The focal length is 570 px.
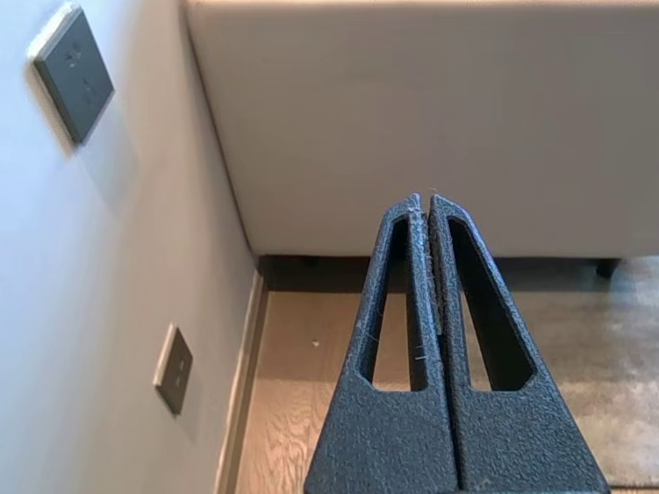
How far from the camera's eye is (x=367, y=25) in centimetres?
74.3

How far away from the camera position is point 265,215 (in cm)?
103.2

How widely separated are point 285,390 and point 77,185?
0.686m

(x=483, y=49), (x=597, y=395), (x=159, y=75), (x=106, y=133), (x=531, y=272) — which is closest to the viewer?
(x=106, y=133)

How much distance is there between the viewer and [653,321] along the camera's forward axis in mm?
1121

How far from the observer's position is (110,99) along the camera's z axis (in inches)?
22.32

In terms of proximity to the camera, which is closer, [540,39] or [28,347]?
[28,347]

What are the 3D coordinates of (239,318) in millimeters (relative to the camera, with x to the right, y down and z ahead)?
(-163, 133, 1076)

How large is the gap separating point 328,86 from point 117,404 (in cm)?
49.4

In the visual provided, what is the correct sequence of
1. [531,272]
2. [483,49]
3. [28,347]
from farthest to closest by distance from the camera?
1. [531,272]
2. [483,49]
3. [28,347]

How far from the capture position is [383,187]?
0.962 m

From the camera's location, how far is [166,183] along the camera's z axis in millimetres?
712

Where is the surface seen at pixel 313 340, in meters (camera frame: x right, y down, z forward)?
(-0.030, 0.189, 1.168)

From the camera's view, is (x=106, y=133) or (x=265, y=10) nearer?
(x=106, y=133)

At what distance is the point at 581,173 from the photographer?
2.978 feet

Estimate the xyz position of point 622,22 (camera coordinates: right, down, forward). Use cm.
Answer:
(37.9, -29.1, 71.0)

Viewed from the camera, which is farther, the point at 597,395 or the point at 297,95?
the point at 597,395

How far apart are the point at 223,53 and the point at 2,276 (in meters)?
0.475

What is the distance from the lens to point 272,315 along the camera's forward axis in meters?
1.214

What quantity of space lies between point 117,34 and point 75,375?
0.328 meters

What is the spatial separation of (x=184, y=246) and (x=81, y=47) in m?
0.327

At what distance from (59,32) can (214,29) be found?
12.90 inches

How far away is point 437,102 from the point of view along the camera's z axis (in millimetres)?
824
